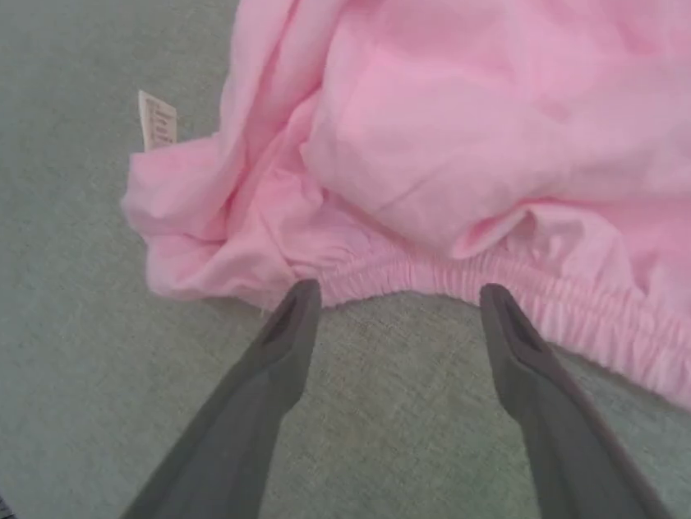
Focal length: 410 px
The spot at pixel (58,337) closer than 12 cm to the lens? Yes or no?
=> No.
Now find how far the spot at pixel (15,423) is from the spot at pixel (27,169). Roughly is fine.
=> It comes to 12 cm.
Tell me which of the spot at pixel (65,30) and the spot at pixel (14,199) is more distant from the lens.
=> I'd go with the spot at pixel (65,30).
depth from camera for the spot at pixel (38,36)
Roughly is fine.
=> That's 26 cm.
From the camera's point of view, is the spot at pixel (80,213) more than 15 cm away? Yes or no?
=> Yes.
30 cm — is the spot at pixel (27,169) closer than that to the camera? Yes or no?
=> Yes.
